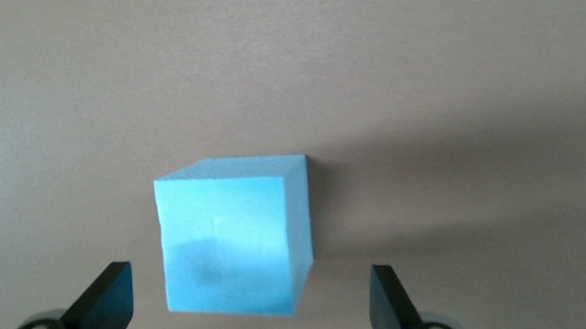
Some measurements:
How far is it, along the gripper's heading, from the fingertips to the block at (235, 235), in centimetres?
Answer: 0.5 centimetres
